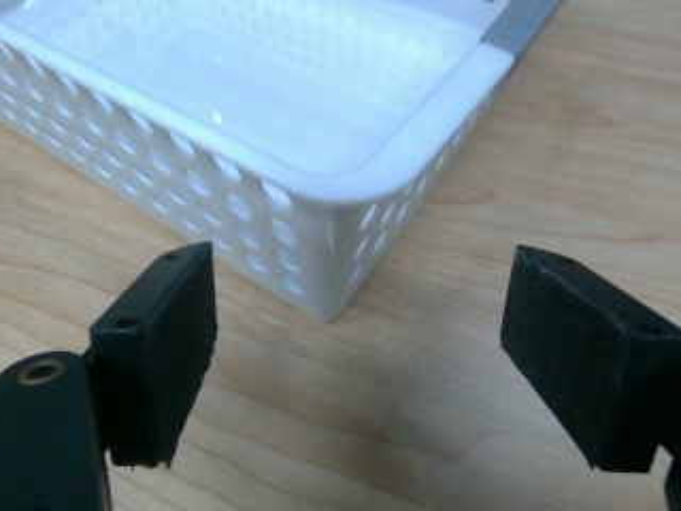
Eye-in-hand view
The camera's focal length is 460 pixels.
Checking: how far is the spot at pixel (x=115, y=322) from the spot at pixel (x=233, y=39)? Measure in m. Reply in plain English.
As the crow flies, the spot at pixel (x=115, y=322) to the spot at pixel (x=233, y=39) is 0.227 m.

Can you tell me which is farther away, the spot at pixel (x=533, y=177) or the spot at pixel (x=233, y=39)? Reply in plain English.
As for the spot at pixel (x=533, y=177) and the spot at pixel (x=233, y=39), the farther away is the spot at pixel (x=233, y=39).

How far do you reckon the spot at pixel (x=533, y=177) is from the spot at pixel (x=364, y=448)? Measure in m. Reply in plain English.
The spot at pixel (x=533, y=177) and the spot at pixel (x=364, y=448) are 0.134 m apart.

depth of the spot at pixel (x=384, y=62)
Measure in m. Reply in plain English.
The spot at pixel (x=384, y=62) is at a depth of 0.242 m.

